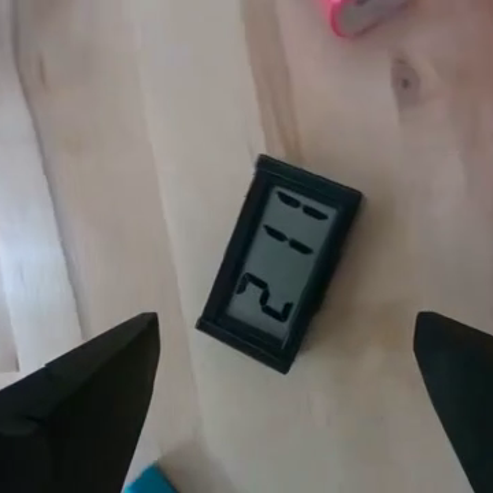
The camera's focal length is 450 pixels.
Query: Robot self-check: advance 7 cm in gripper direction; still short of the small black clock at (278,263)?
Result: No
